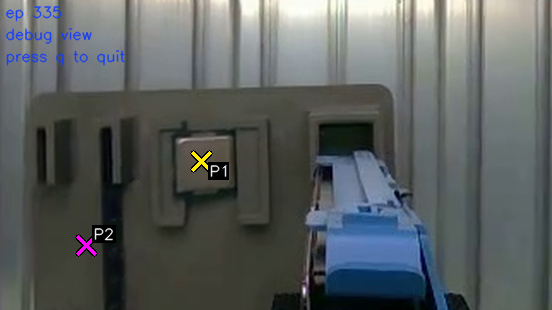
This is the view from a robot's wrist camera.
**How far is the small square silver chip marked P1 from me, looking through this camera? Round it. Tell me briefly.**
38 cm or so.

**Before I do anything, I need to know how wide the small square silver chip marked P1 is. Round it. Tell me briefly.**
Close to 3 cm.

